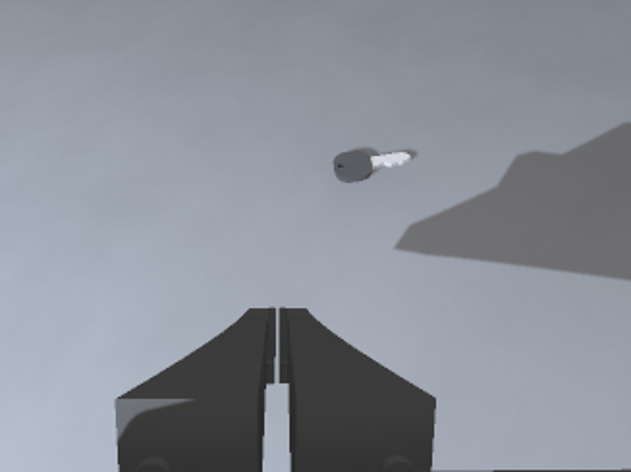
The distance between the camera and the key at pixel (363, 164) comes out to 206 mm.
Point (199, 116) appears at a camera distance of 251 mm.
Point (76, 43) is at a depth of 334 mm.
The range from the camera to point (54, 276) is 189 mm.
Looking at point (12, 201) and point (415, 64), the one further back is point (415, 64).
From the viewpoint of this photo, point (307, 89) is 255 mm away.
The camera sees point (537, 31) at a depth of 265 mm.
